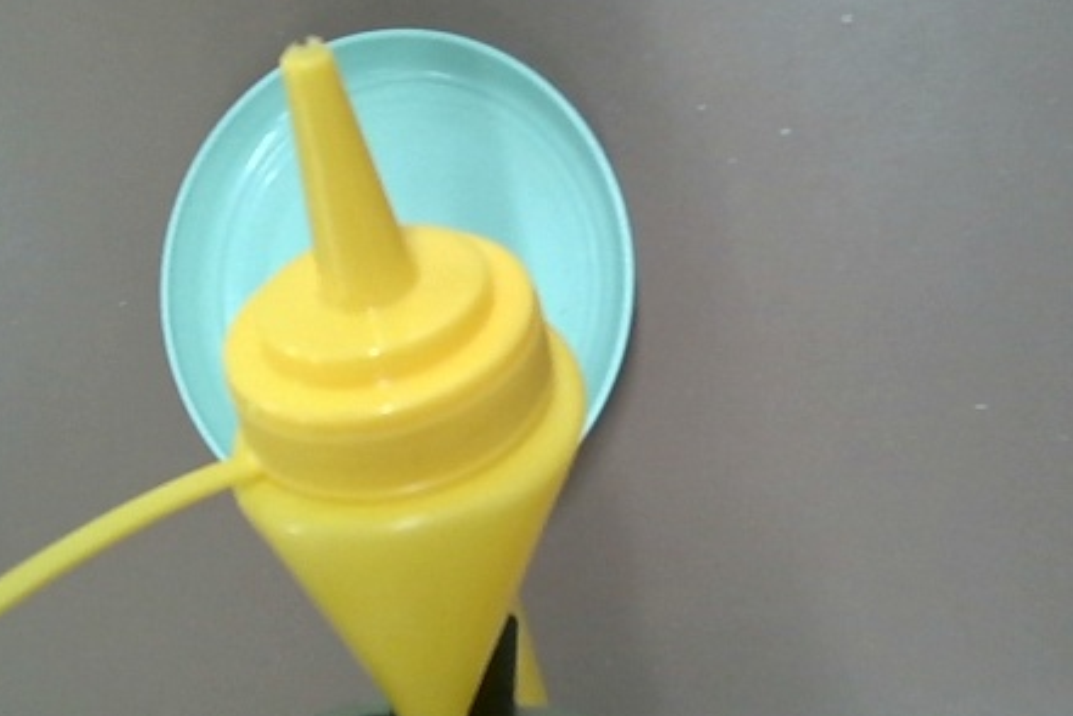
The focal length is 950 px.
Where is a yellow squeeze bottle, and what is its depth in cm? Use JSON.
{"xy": [407, 390], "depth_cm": 9.8}
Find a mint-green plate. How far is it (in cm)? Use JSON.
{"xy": [482, 152], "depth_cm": 37.5}
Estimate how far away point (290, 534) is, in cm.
10.6
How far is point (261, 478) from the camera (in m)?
0.11
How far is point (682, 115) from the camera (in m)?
0.36
